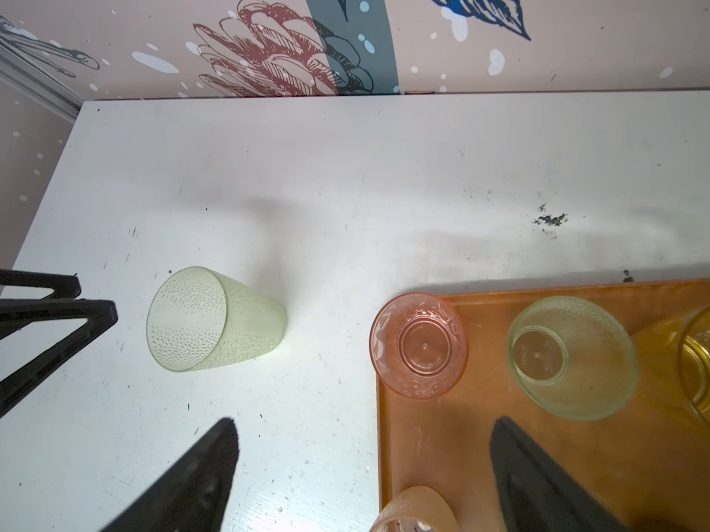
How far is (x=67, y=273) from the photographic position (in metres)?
0.47

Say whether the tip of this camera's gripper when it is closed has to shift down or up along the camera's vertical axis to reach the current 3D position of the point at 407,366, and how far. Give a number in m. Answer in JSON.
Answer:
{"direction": "down", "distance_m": 0.043}

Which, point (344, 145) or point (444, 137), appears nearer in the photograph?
point (444, 137)

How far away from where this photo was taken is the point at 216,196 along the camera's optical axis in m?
0.42

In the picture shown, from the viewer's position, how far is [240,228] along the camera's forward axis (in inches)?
15.61

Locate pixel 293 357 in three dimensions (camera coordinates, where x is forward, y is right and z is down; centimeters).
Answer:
(33.5, -6.7, 9.4)

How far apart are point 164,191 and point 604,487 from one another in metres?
0.59

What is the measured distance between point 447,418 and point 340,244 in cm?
20.0

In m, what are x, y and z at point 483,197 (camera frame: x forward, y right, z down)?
(0.313, 0.138, -0.068)

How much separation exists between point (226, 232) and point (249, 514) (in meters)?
0.30

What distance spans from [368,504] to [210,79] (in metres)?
0.56

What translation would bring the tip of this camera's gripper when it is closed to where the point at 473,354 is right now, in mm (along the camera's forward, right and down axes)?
(184, 110, 29)

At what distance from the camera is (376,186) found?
1.160 ft

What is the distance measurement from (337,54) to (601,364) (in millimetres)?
399

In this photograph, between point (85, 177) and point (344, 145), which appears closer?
point (344, 145)

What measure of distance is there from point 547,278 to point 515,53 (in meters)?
0.23

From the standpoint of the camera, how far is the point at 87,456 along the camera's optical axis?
381 mm

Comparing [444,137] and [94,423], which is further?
[94,423]

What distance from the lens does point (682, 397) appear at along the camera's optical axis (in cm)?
16.3

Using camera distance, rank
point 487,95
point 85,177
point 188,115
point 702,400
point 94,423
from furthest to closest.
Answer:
1. point 85,177
2. point 188,115
3. point 94,423
4. point 487,95
5. point 702,400

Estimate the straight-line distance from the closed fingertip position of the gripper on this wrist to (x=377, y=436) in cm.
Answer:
21.0

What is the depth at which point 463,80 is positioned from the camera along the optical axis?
350 millimetres

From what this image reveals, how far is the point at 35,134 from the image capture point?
0.56 m

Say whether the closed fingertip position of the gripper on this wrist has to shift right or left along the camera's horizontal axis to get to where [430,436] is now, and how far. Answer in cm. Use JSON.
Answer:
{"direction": "right", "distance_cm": 6.8}

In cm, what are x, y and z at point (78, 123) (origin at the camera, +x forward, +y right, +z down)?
(55.3, -49.7, -24.2)

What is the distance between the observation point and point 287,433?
0.32m

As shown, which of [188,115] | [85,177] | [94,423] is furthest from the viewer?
[85,177]
